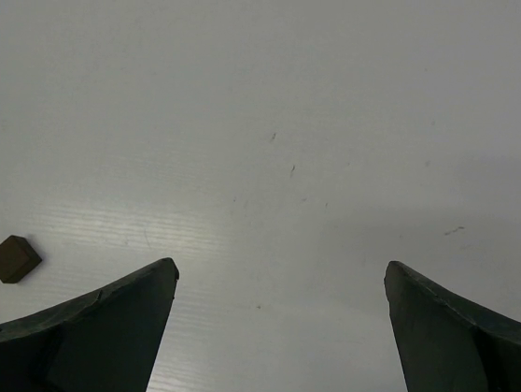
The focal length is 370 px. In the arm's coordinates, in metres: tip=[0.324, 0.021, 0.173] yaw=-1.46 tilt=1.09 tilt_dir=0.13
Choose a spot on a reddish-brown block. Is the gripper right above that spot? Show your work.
Reddish-brown block: at (14, 257)
Where the gripper would land: (292, 285)
Error right in the image ≈ -0.231 m
Error up in the image ≈ 0.021 m
Image right, in the arm's axes = (cos(yaw), sin(yaw)) = (cos(-1.46), sin(-1.46)) = (0.111, -0.994)
Image up, in the arm's axes = (-sin(yaw), cos(yaw)) = (0.994, 0.111)
Move = error right × image right + error up × image up = -0.231 × (0.111, -0.994) + 0.021 × (0.994, 0.111) = (-0.005, 0.232) m
Target = tip + move = (0.324, 0.021) + (-0.005, 0.232) = (0.319, 0.253) m
Length of the move = √((-0.005)² + 0.232²) = 0.232 m
Lined up (within 0.02 m)? 0.232 ≥ 0.02, so no
